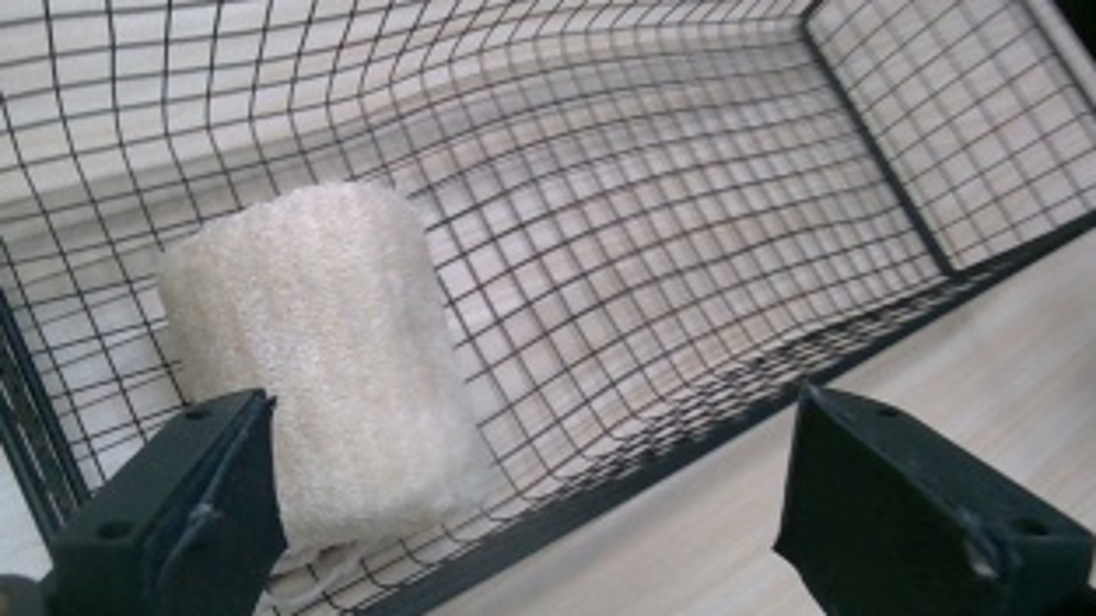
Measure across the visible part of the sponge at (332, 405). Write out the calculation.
Physical size ≈ 7.6 cm
Endpoints: (272, 206), (374, 541)
Size in pixels = sqrt((374 - 272)^2 + (541 - 206)^2) = 350 px
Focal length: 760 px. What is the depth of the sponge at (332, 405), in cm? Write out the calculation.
Distance = focal length * physical size / size in pixels = 760 * 7.6 / 350 = 16.5 cm
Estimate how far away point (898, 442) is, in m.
0.083
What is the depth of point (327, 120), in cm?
25.1
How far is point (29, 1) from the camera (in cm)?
22.6
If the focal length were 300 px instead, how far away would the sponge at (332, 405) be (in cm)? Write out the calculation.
Distance = focal length * physical size / size in pixels = 300 * 7.6 / 350 = 6.5 cm
